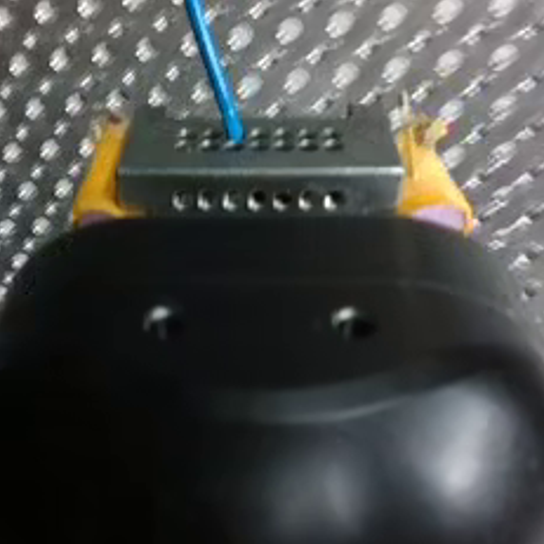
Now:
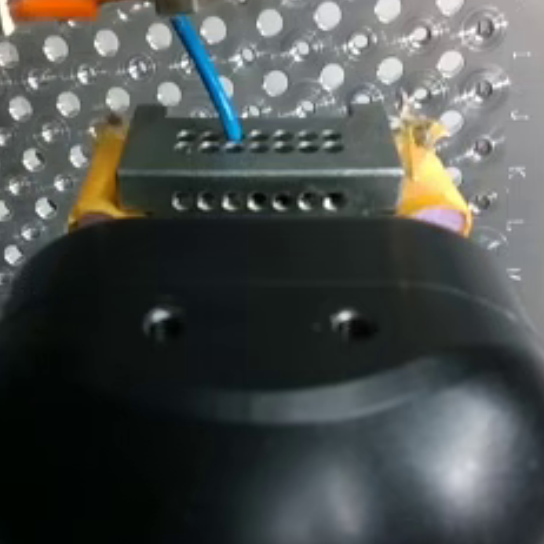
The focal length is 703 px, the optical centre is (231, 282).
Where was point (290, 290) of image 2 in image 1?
on the gripper
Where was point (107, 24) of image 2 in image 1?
out of view
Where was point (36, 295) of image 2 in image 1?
on the gripper
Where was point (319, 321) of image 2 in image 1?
on the gripper
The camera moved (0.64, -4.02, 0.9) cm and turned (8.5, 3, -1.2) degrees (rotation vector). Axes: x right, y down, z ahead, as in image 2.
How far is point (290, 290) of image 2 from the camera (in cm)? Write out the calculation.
Match in image 1: it moves with the camera, so can't triangulate
Estimated depth ~ 9.5 cm
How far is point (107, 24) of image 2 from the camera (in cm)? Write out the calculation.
Match in image 1: out of view, so can't triangulate
Estimated depth ~ 25.8 cm
